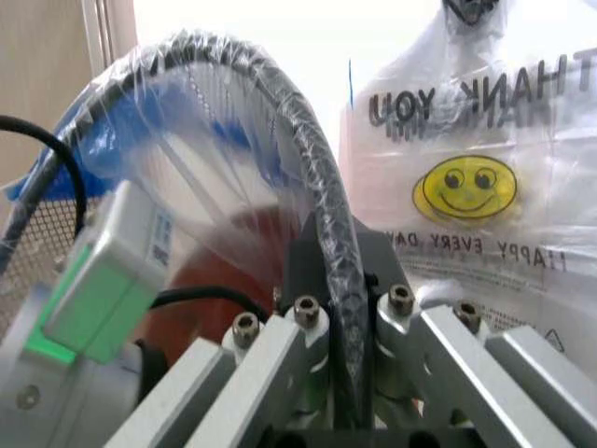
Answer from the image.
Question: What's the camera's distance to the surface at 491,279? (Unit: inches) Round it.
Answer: Approx. 14in

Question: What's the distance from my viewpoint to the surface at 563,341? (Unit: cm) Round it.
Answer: Approx. 30cm

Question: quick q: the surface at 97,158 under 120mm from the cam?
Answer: No

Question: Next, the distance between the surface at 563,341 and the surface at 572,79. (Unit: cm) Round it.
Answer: Approx. 19cm

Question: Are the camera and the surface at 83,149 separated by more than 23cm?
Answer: No

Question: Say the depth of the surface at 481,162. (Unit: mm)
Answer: Approx. 369mm

